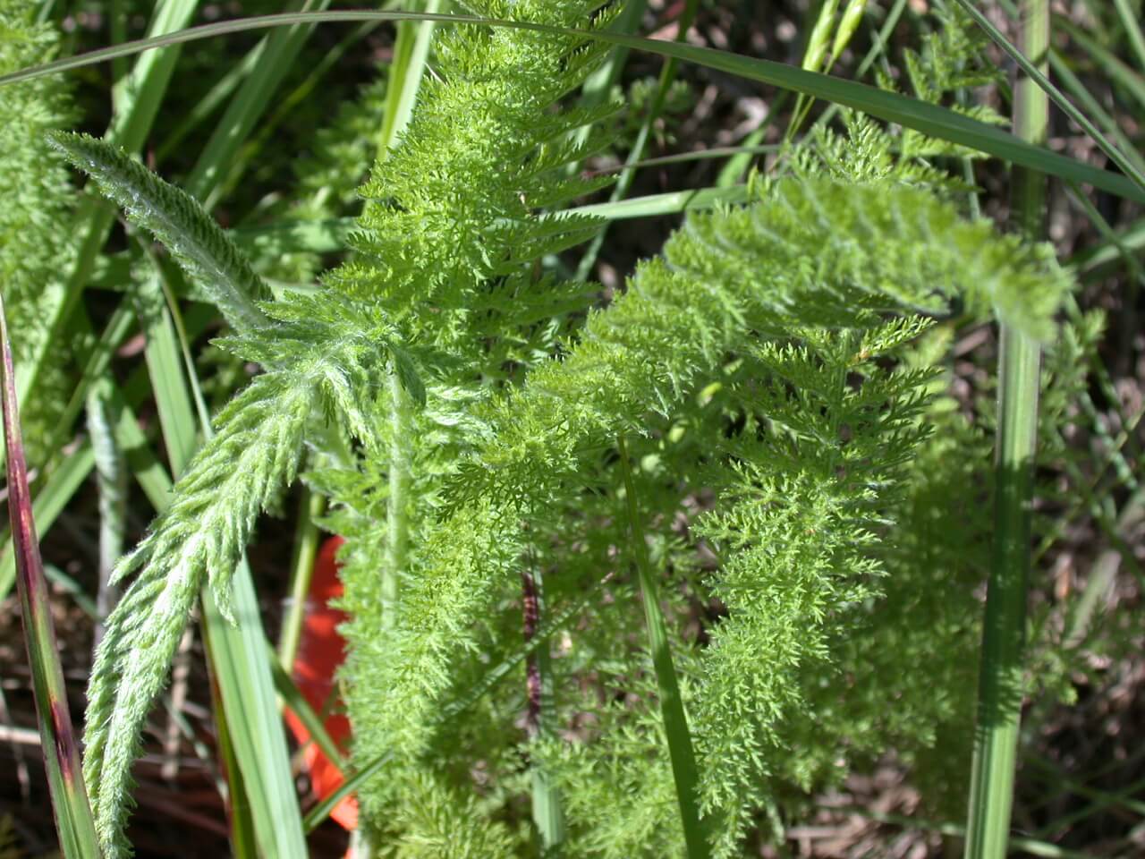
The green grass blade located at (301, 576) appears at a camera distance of 12.6 inches.
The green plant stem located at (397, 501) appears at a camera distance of 9.6 inches.
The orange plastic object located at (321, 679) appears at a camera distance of 12.8 inches.
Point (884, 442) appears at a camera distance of 9.2 inches.
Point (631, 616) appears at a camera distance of 10.8 inches.
